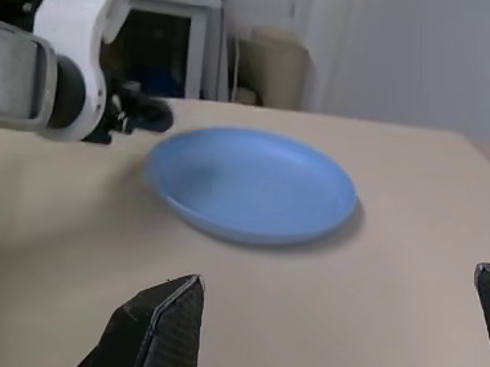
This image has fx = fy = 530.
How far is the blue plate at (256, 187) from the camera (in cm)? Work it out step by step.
Real size ≈ 19.6 cm
Edges: (145, 169), (356, 204)
Size in the image = √((356 − 145)² + (204 − 169)²) = 214 px
Distance = focal length × real size / size in the image = 530 × 19.6 / 214 = 48.5 cm
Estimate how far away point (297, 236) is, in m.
0.443
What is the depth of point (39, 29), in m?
0.357
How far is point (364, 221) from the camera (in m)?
0.513
